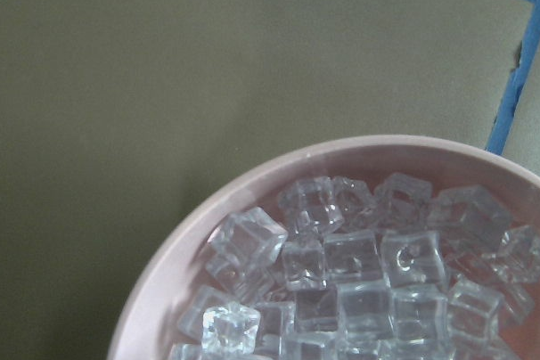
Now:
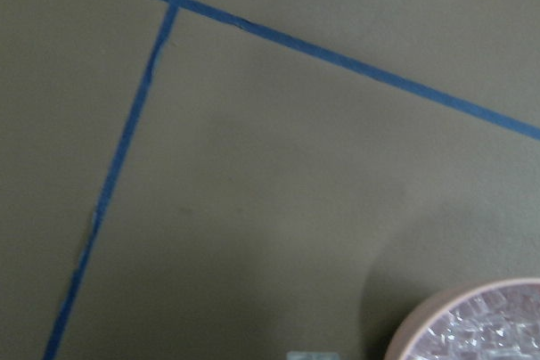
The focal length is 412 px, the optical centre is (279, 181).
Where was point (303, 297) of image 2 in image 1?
[88, 225]
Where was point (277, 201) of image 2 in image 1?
[40, 77]
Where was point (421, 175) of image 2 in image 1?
[267, 30]
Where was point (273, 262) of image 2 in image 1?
[38, 173]
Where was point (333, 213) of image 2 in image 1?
[130, 93]
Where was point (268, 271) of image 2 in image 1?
[32, 187]
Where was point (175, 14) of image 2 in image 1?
out of view
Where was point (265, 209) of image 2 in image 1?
[21, 90]
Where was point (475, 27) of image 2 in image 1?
out of view
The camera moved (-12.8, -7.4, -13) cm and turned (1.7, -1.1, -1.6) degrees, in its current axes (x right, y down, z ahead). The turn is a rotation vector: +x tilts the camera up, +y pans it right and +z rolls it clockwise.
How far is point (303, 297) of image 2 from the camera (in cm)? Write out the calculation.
In image 1: (88, 225)
Lens distortion: small
Corrected for the turn = (88, 225) rotated by (-1.7, 1.1, 1.6) degrees = (96, 232)
Disparity in x = 96 - 303 = -207 px
Pixels from centre = 96 - 279 = -183 px
Depth = (focal length * move right - pixels from centre * move ahead) / disparity = (412 * (-12.8) - (-183) * (-13)) / (-207) = (-5273.6 - 2379) / (-207) = -7652.6 / (-207) = 37.0 cm
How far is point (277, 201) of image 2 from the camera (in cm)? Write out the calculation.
In image 1: (40, 77)
Lens distortion: small
Corrected for the turn = (40, 77) rotated by (-1.7, 1.1, 1.6) degrees = (55, 85)
Disparity in x = 55 - 277 = -222 px
Pixels from centre = 55 - 279 = -224 px
Depth = (focal length * move right - pixels from centre * move ahead) / disparity = (412 * (-12.8) - (-224) * (-13)) / (-222) = (-5273.6 - 2912) / (-222) = -8185.6 / (-222) = 36.9 cm
